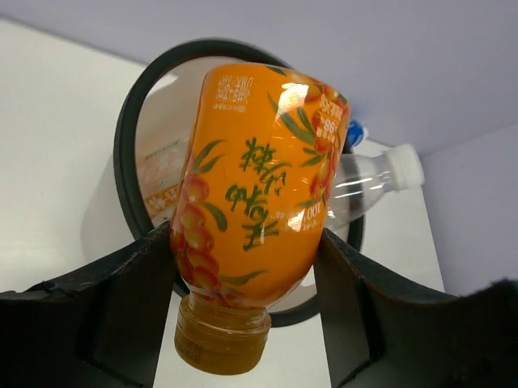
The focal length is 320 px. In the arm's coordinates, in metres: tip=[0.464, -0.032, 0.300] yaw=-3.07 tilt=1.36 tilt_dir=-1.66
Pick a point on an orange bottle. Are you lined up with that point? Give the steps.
Orange bottle: at (269, 135)
Going straight down, the gripper lands at: (246, 232)
Error right in the image ≈ -0.026 m, ignoring height (the point only appears right of the landing spot because of the viewpoint)
Error up in the image ≈ 0.015 m
Image right, in the arm's axes = (cos(yaw), sin(yaw)) = (cos(-3.07), sin(-3.07)) = (-0.997, -0.072)
Image up, in the arm's axes = (-sin(yaw), cos(yaw)) = (0.072, -0.997)
Move = error right · image right + error up · image up = -0.026 · (-0.997, -0.072) + 0.015 · (0.072, -0.997) = (0.027, -0.013) m
Goal = tip + move = (0.464, -0.032) + (0.027, -0.013) = (0.491, -0.045) m
Length of the move = √(0.027² + (-0.013)²) = 0.030 m
Lined up (within 0.02 m)? 0.030 ≥ 0.02, so no
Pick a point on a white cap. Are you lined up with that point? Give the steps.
White cap: at (403, 158)
Going straight down, the gripper lands at: (246, 232)
Error right in the image ≈ 0.124 m
Error up in the image ≈ 0.075 m
Image right, in the arm's axes = (cos(yaw), sin(yaw)) = (cos(-3.07), sin(-3.07)) = (-0.997, -0.072)
Image up, in the arm's axes = (-sin(yaw), cos(yaw)) = (0.072, -0.997)
Move = error right · image right + error up · image up = 0.124 · (-0.997, -0.072) + 0.075 · (0.072, -0.997) = (-0.118, -0.084) m
Goal = tip + move = (0.464, -0.032) + (-0.118, -0.084) = (0.346, -0.116) m
Length of the move = √((-0.118)² + (-0.084)²) = 0.145 m
Lined up (within 0.02 m)? 0.145 ≥ 0.02, so no
